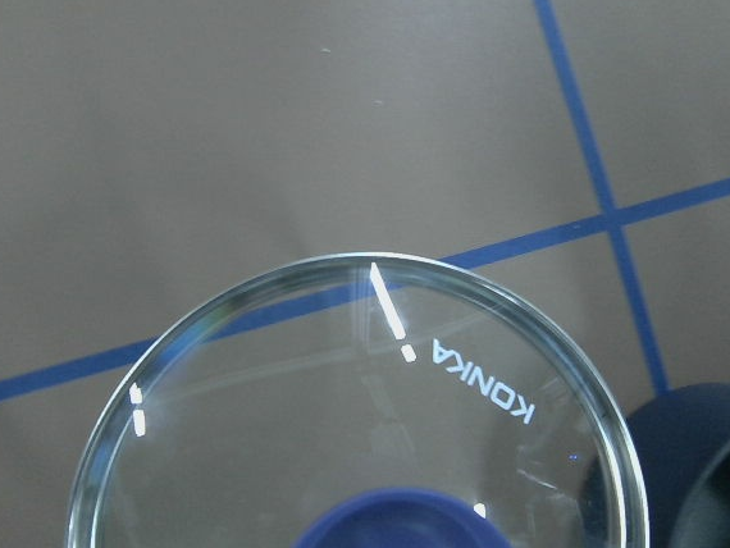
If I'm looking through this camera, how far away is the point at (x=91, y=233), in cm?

31.1

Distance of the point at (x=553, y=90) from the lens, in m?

0.345

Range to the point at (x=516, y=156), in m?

0.341

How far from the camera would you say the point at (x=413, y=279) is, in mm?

218

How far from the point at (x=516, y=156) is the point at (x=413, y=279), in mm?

158

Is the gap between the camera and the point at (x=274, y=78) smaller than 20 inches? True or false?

True.

